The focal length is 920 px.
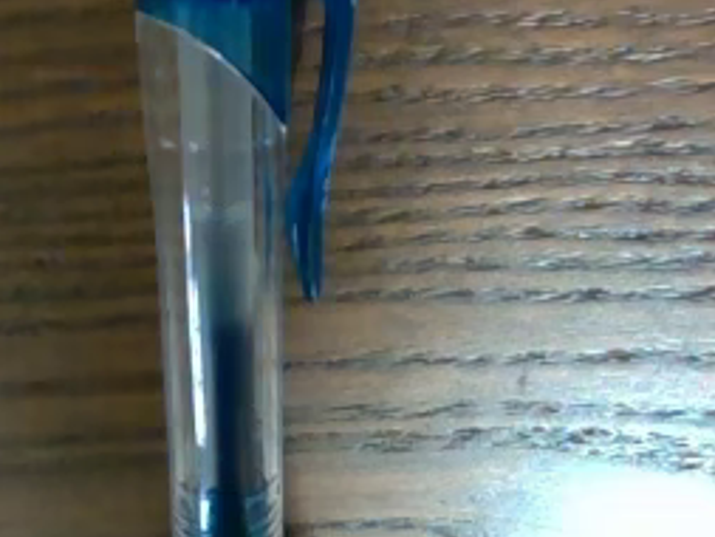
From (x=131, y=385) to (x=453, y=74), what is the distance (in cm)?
4.1

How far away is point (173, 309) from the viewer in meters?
0.078

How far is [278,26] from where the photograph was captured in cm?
7.2

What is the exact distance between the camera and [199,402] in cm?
7.9

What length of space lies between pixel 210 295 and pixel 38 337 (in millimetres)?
20

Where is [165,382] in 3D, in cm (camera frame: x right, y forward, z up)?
(-1.8, 8.5, -1.1)

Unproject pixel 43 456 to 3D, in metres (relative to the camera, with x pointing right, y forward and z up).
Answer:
(-0.031, 0.087, -0.019)

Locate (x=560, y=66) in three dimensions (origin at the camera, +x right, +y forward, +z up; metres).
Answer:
(0.017, 0.080, 0.017)

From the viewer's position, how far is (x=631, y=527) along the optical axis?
95 mm

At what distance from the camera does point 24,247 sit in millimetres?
81

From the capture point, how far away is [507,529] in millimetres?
94

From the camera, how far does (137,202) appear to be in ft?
0.263

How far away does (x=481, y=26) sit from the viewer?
79 millimetres

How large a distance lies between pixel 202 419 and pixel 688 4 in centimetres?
5.3

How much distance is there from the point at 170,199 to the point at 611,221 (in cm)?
3.9

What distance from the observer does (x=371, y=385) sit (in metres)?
0.088
